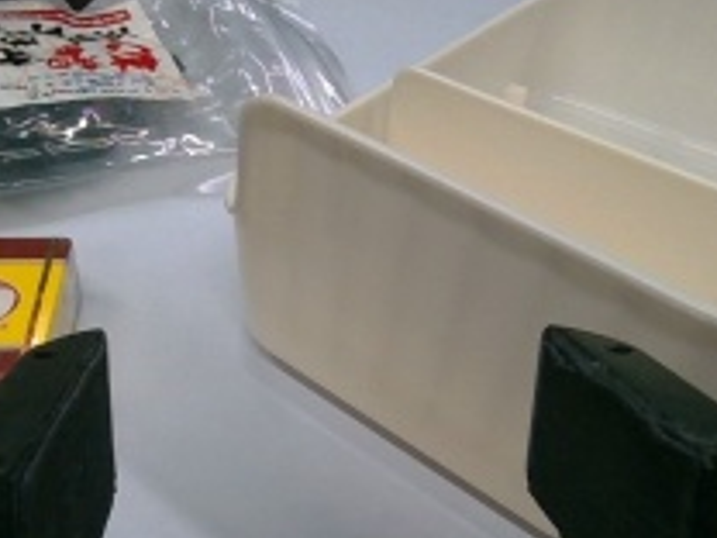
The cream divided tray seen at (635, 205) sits 222 millimeters from the camera.
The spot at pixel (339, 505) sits 188 millimeters from the camera.
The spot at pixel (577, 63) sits 349 millimeters from the camera.
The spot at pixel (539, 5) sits 328 millimeters from the camera.
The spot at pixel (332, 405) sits 213 millimeters from the camera.
